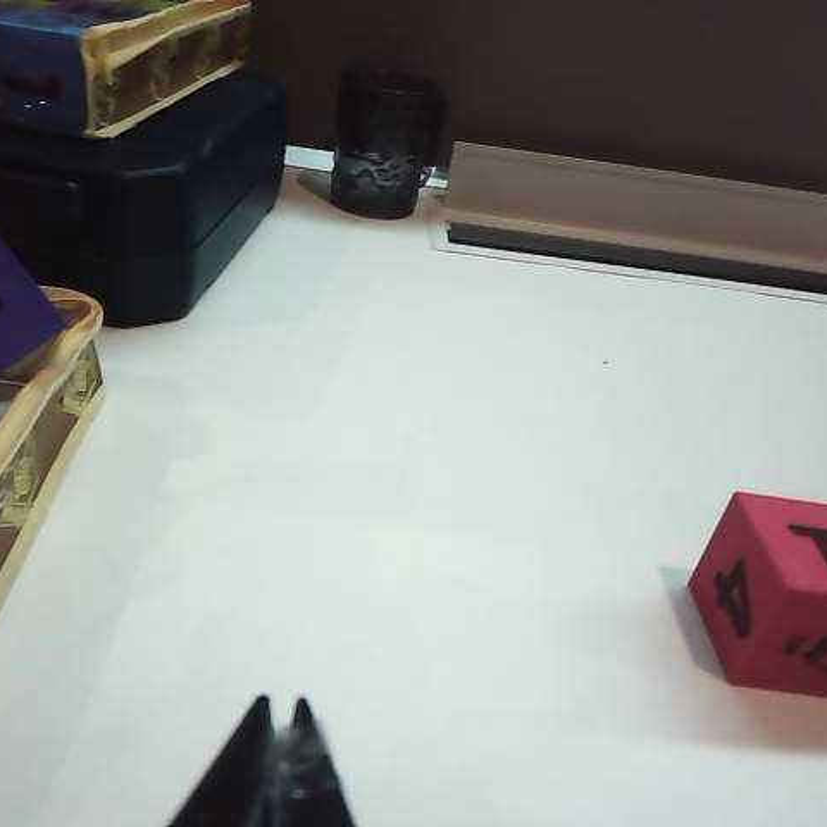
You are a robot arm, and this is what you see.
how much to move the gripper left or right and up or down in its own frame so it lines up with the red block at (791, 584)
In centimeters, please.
15.0 centimetres to the right; 9.4 centimetres down
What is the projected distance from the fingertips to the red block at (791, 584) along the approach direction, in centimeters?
13.5 centimetres
